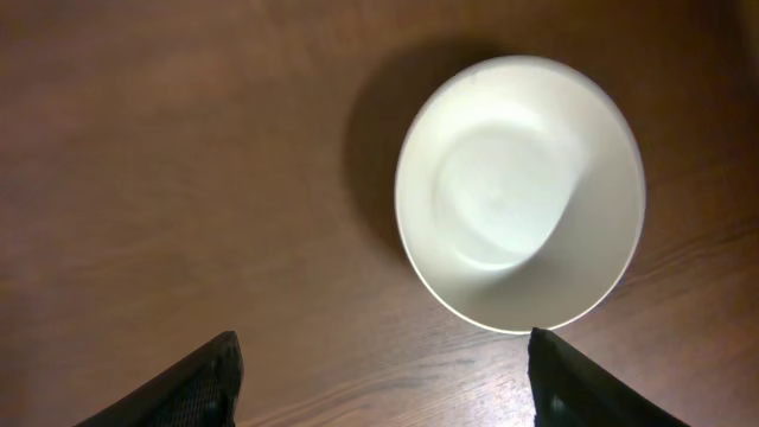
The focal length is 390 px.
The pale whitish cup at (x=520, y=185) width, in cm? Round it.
about 20 centimetres
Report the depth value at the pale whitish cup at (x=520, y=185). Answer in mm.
about 341 millimetres
